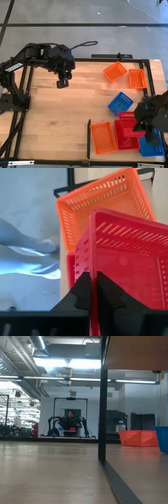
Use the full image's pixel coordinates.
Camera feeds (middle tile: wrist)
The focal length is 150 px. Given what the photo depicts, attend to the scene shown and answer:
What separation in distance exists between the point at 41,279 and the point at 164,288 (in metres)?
1.305

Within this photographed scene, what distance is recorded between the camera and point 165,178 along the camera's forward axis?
16.63 inches

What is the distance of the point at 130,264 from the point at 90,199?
17.9 centimetres

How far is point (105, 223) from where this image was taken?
13.7 centimetres

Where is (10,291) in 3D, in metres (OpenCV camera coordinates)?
(-0.730, 0.389, 1.486)

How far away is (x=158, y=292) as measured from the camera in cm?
21.0

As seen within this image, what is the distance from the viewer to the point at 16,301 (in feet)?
4.765

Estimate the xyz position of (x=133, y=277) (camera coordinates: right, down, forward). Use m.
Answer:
(0.062, 0.032, 0.194)

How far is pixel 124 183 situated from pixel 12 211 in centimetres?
156.9

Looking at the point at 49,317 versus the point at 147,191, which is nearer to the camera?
the point at 49,317

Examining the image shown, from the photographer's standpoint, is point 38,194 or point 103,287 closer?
point 103,287

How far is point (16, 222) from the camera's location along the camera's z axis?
5.072 feet

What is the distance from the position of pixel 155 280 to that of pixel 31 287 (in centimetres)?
137.9

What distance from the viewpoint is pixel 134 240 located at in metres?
0.170

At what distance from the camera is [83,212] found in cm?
33.2

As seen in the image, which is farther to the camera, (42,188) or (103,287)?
(42,188)

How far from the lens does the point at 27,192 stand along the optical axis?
1558mm
